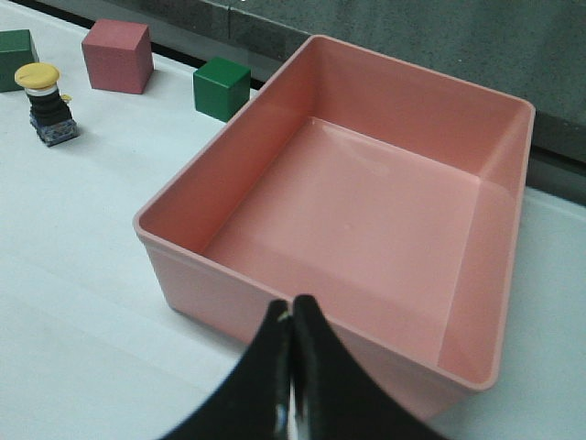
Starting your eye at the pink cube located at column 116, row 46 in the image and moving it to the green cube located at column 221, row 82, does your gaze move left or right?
right
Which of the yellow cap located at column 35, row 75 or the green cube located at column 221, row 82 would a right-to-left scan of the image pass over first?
the green cube
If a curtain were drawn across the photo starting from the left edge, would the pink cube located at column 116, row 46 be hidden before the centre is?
yes
